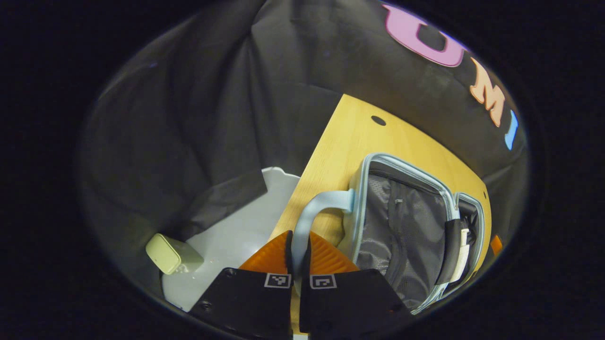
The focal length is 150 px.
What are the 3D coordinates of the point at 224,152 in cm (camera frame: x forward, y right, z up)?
(54.8, -31.2, 9.3)

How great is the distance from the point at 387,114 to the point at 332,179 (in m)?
0.421

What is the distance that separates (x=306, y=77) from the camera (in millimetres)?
446

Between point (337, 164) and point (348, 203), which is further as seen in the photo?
point (337, 164)

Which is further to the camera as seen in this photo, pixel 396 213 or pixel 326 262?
pixel 396 213

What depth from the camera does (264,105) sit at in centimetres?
55.2

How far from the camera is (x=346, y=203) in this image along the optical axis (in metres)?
0.163

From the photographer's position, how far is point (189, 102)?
0.290 m

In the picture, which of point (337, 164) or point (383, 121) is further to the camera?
point (383, 121)

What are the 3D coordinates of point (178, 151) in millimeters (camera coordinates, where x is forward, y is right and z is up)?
(356, -389, 76)

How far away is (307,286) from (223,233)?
0.843 metres

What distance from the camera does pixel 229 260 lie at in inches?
24.31

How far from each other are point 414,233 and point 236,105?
0.618m

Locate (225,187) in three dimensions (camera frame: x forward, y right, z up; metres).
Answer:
(0.673, -0.372, -0.079)

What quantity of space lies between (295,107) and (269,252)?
611 mm

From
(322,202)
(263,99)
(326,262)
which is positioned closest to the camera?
(326,262)

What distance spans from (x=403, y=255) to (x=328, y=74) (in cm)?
59.0

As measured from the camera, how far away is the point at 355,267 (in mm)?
77

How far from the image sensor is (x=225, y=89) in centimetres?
36.8

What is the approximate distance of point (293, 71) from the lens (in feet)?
1.402

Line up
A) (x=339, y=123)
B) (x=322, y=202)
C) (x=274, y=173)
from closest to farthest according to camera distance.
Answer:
(x=322, y=202) → (x=339, y=123) → (x=274, y=173)

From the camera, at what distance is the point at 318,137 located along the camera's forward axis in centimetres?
70.6

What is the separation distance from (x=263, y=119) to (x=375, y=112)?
0.458 m
